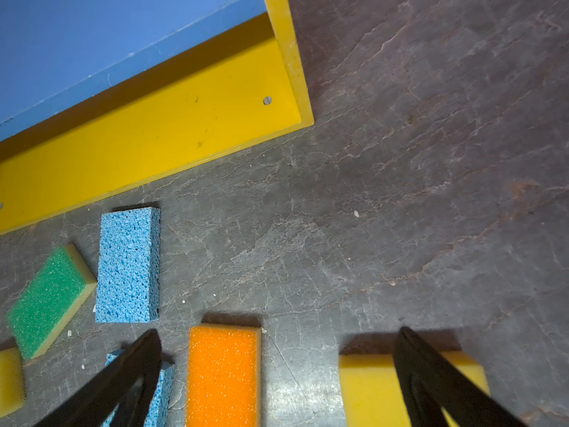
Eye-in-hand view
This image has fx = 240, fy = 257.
How far from point column 420, row 122 is the yellow sponge at column 366, row 388? Roughly is fine.
Answer:
9 inches
I wonder if point column 62, row 91 is further away from the camera than the yellow sponge at column 366, row 388.
Answer:
no
Where along the depth axis is point column 490, row 296, counting from the camera? Roughly is fine.
Answer:
8 inches
So how far away from us is point column 420, row 122 in this picture? Roughly is fine.
Answer:
9 inches
Is point column 128, row 69 nearer to the point the photo was taken from than point column 449, row 317?
Answer:
yes
Give me the range from the camera to point column 77, row 325. Roughly is fine.
Answer:
12 inches
Estimate the distance from the camera to point column 532, row 370. Roughly is fine.
Answer:
7 inches
